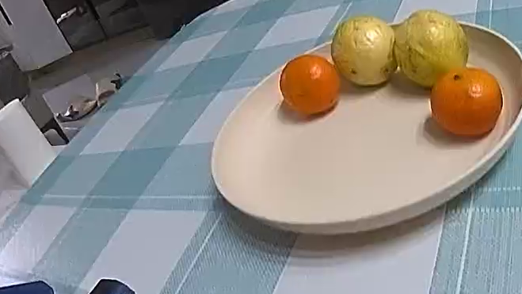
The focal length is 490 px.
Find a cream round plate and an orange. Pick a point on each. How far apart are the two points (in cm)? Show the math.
Cream round plate: pixel (374, 162), depth ~ 27.6 cm
Orange: pixel (466, 102), depth ~ 24.5 cm
Gap across the image ~ 5.6 cm
Depth gap = 27.6 - 24.5 = 3.1 cm
Distance = sqrt(gap across the image**2 + depth gap**2) = sqrt(5.6**2 + 3.1**2) = 6.4 cm
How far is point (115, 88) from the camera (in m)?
1.89
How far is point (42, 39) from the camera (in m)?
2.68
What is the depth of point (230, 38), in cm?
54.6
